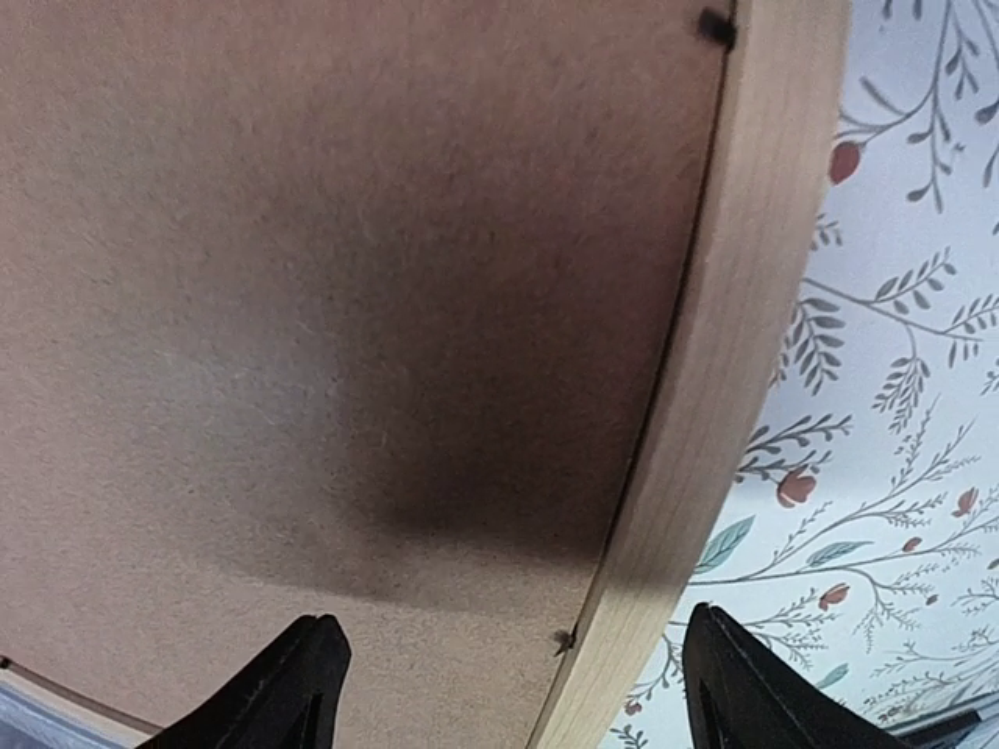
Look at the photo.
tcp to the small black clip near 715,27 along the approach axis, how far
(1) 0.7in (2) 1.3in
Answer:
(1) 0.7in
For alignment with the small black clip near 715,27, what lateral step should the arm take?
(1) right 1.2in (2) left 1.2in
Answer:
(1) right 1.2in
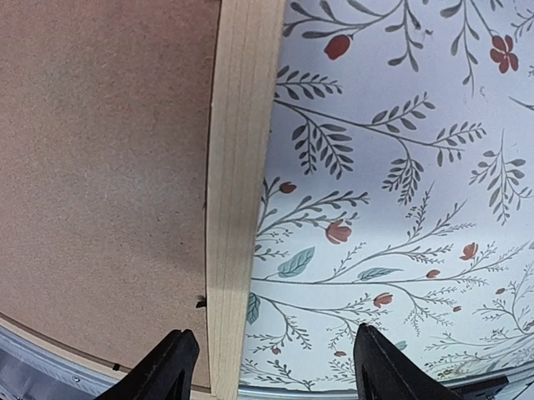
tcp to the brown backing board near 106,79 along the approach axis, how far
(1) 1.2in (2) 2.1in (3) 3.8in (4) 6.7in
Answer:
(1) 1.2in
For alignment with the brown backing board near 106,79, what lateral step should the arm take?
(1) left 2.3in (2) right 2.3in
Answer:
(1) left 2.3in
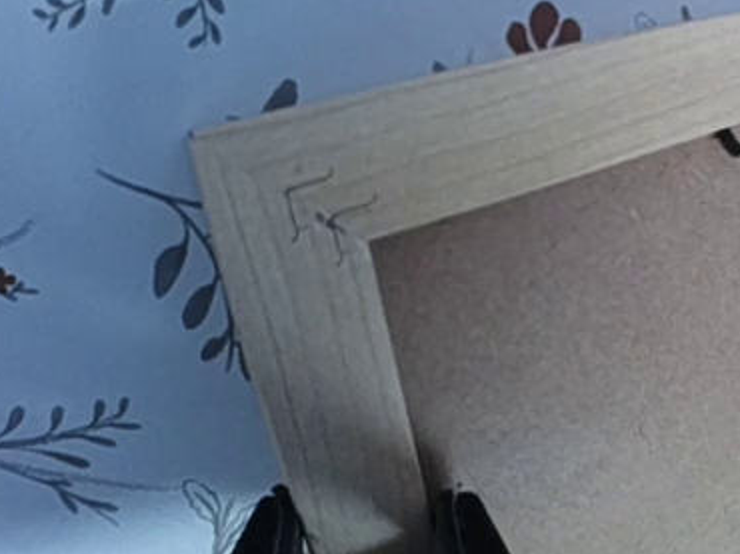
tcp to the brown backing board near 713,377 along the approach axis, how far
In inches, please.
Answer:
1.0in
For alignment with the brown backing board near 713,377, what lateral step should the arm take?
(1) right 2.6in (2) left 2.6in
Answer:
(1) right 2.6in
